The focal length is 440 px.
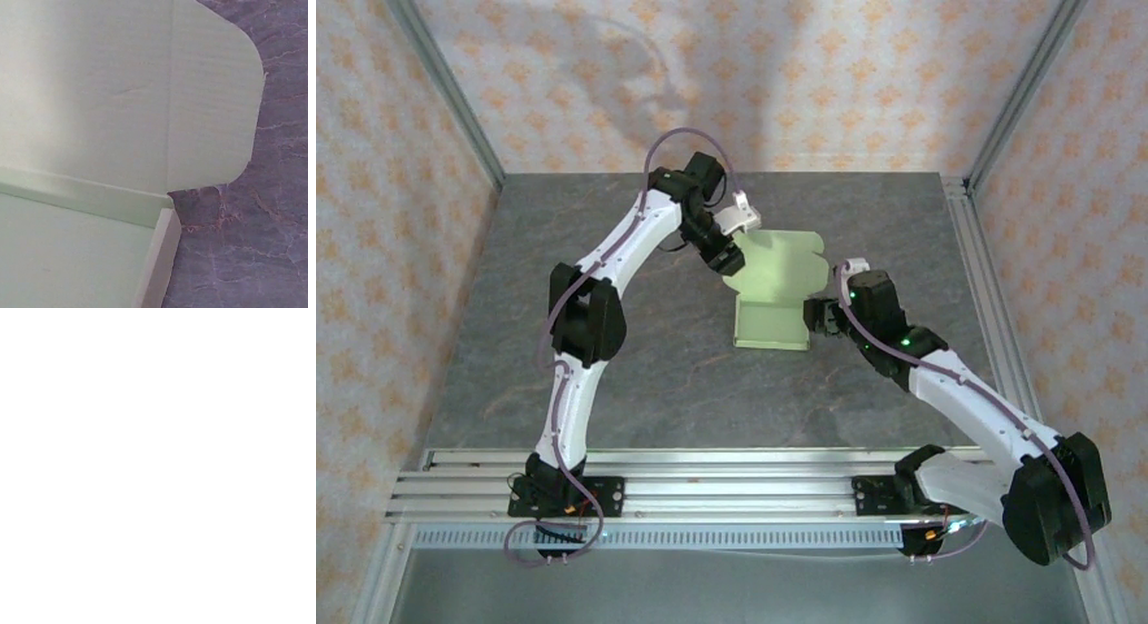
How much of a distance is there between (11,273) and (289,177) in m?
0.174

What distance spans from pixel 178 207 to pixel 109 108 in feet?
0.283

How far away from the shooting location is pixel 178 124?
0.193 meters

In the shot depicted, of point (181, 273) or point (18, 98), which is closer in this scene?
point (18, 98)

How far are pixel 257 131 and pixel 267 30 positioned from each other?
82 mm

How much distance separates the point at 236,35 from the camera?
164 mm

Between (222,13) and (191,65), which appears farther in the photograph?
(222,13)

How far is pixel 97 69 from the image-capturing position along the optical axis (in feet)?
0.622

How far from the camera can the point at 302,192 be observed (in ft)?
0.832

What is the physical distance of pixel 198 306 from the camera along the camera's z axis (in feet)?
0.757

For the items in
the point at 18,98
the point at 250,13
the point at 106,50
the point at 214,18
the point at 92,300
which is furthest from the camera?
the point at 250,13

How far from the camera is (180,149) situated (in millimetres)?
201

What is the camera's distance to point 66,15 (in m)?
0.179

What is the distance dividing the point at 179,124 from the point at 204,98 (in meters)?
0.018

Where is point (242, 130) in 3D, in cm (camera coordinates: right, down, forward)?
(3.7, -1.0, 18.6)

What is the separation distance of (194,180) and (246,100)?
51 mm

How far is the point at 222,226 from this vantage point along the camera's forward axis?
0.250 m

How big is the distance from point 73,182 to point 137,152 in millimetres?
48

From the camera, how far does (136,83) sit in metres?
0.188

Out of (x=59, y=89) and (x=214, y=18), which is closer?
(x=214, y=18)

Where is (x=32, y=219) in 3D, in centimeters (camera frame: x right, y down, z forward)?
(-7.6, 4.1, 26.6)

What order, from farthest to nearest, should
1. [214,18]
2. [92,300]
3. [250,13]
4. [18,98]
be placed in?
[250,13], [92,300], [18,98], [214,18]

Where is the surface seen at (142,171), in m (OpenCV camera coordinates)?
(-0.006, 0.009, 0.217)
